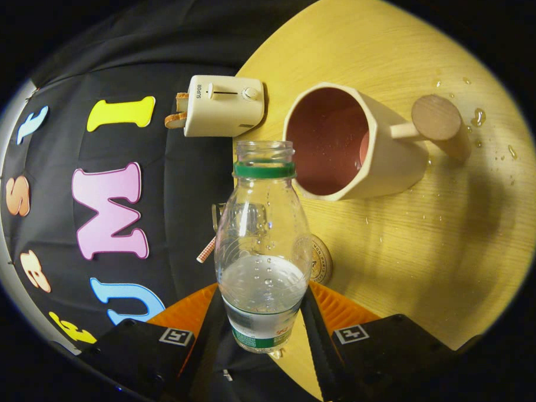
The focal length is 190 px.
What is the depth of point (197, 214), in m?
0.609
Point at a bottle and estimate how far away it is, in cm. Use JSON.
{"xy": [264, 243], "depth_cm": 9.2}
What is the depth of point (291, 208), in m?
0.095
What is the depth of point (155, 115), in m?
0.556
